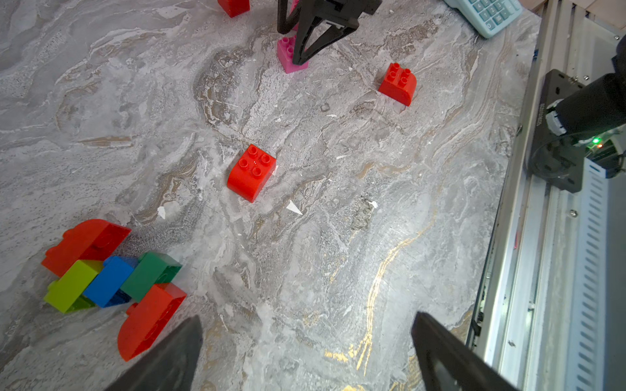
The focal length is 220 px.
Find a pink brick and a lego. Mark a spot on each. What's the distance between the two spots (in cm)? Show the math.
Pink brick: at (285, 42), depth ≈ 26.8 cm
Lego: at (253, 170), depth ≈ 21.8 cm
Offset across the image ≈ 15.5 cm
Depth offset = 26.8 - 21.8 = 5.0 cm
Straight-line distance = sqrt(offset across the image^2 + depth offset^2) = sqrt(15.5^2 + 5.0^2) = 16.3 cm
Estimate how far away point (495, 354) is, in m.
0.226
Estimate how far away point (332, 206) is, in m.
0.244
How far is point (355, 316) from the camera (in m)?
0.216
